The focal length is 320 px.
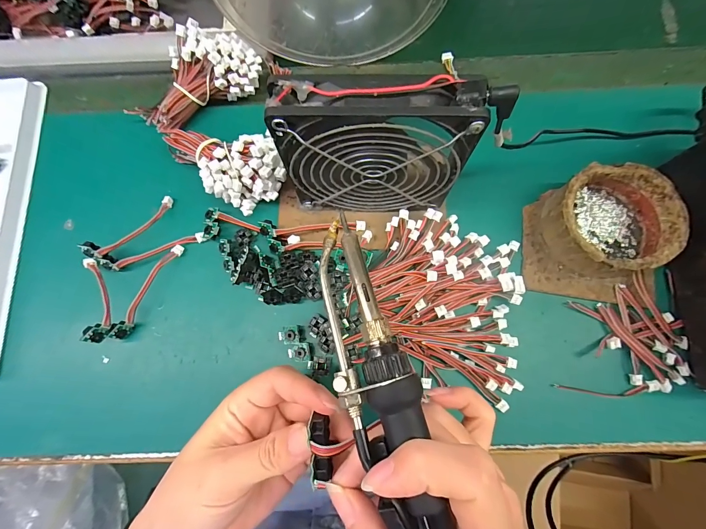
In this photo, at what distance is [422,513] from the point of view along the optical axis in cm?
11.7

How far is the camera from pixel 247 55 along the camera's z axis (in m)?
0.29

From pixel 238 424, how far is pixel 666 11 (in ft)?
1.76

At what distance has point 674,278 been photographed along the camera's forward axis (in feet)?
0.84

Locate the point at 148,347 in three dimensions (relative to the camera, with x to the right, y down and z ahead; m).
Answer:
(-0.170, 0.068, 0.268)

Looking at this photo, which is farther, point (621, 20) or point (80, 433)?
point (621, 20)

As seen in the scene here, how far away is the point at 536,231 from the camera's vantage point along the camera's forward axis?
27.4 cm

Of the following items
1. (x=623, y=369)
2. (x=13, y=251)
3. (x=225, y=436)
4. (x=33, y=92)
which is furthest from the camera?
(x=33, y=92)

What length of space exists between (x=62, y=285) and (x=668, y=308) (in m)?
0.51

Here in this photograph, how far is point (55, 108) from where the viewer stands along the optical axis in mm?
322

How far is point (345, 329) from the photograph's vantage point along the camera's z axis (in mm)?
252

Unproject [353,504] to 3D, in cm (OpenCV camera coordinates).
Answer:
(0.0, 9.9, 13.3)

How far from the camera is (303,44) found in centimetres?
30.3

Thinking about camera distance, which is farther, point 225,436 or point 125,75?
point 125,75

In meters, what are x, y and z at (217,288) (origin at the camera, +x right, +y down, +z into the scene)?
(-0.114, 0.020, 0.273)

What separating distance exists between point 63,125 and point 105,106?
1.66 inches

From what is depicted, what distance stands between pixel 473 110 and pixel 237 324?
227 mm

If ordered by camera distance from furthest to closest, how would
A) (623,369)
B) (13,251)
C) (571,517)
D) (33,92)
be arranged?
(571,517)
(33,92)
(13,251)
(623,369)

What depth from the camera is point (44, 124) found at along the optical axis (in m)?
0.32

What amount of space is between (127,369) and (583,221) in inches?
15.53

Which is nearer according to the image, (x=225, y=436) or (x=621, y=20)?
(x=225, y=436)

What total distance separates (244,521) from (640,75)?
47.9cm

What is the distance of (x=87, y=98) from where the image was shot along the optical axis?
32.4 centimetres
